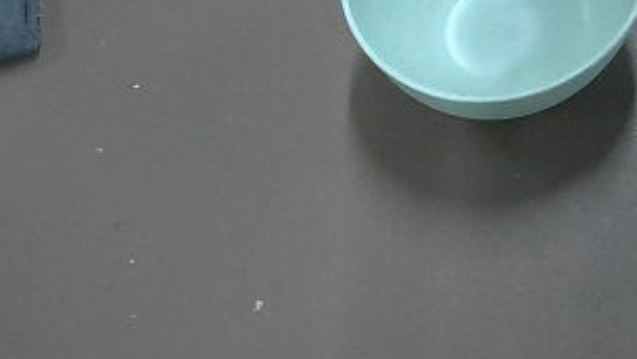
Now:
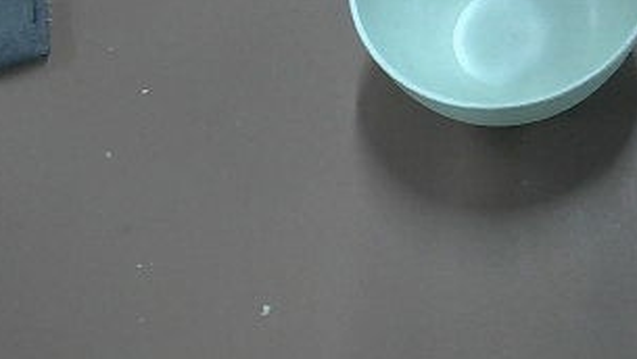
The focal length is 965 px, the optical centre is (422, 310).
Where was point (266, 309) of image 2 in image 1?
[259, 305]
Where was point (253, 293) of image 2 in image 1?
[246, 289]
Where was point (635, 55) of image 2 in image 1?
[628, 48]
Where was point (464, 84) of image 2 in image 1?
[456, 78]
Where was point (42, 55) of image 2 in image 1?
[34, 50]
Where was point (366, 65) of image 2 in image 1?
[358, 60]
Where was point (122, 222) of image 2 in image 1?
[113, 218]
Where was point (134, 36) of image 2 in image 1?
[125, 31]
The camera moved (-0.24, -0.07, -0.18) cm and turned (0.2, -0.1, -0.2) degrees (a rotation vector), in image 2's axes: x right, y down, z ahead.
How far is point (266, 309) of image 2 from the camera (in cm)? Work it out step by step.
Same point in image 1: (259, 305)
Lens distortion: small
With the camera's turn undone = (259, 305) rotated by (-0.2, 0.1, 0.2) degrees = (261, 308)
Disparity in x = 261 − 266 = -5 px, too small to triangulate
Depth ≈ 45.1 cm
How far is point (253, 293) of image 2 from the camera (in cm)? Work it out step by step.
Same point in image 1: (246, 289)
Lens distortion: small
With the camera's turn undone = (246, 289) rotated by (-0.2, 0.1, 0.2) degrees = (248, 292)
Disparity in x = 248 − 253 = -5 px, too small to triangulate
Depth ≈ 45.4 cm
